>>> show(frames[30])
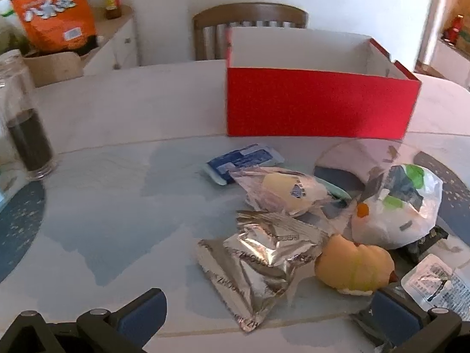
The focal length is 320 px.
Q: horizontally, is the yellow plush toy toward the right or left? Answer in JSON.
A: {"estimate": "right"}
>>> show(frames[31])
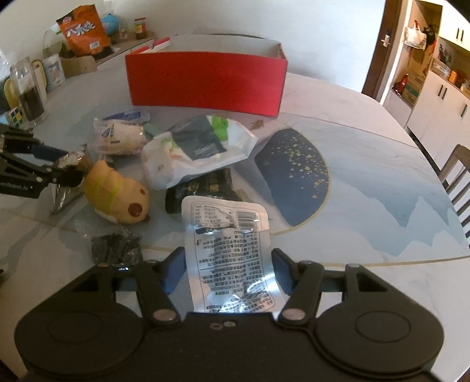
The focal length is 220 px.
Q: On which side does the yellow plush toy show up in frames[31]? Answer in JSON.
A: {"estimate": "left"}
